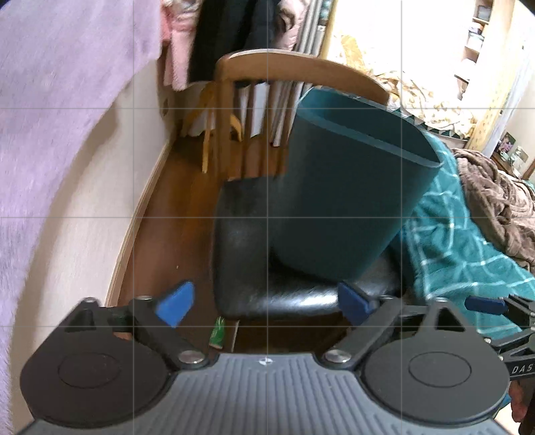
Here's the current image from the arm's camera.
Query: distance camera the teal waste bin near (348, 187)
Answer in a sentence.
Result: The distance from the camera to the teal waste bin near (348, 187) comes out to 0.310 m.
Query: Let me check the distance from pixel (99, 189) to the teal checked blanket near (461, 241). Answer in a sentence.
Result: The 3D distance between pixel (99, 189) and the teal checked blanket near (461, 241) comes to 1.001 m.
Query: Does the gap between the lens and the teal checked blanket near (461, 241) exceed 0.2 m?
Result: yes
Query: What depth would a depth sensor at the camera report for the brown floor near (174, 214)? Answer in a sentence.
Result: The brown floor near (174, 214) has a depth from the camera of 1.123 m.
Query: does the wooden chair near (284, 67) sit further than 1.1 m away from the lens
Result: no
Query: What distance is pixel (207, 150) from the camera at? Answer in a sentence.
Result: In this image, the depth of pixel (207, 150) is roughly 1.373 m.
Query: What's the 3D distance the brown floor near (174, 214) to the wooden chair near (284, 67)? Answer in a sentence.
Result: The real-world distance between the brown floor near (174, 214) and the wooden chair near (284, 67) is approximately 0.843 m.
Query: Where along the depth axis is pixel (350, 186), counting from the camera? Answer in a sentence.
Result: The distance from the camera to pixel (350, 186) is 0.309 m.
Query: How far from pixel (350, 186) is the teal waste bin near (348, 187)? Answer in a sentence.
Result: Pixel (350, 186) lies at a distance from the teal waste bin near (348, 187) of about 0.004 m.
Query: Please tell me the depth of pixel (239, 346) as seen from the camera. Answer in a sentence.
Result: From where the picture was taken, pixel (239, 346) is about 0.779 m away.
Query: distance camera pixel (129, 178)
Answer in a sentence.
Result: The distance from the camera to pixel (129, 178) comes out to 0.894 m.
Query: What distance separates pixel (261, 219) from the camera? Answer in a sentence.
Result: The camera is separated from pixel (261, 219) by 0.570 m.
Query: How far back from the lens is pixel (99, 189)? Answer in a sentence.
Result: The estimated depth of pixel (99, 189) from the camera is 0.650 m.
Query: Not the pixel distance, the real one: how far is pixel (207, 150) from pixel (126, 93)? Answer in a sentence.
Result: Going straight from pixel (207, 150) to pixel (126, 93) covers 0.694 m.
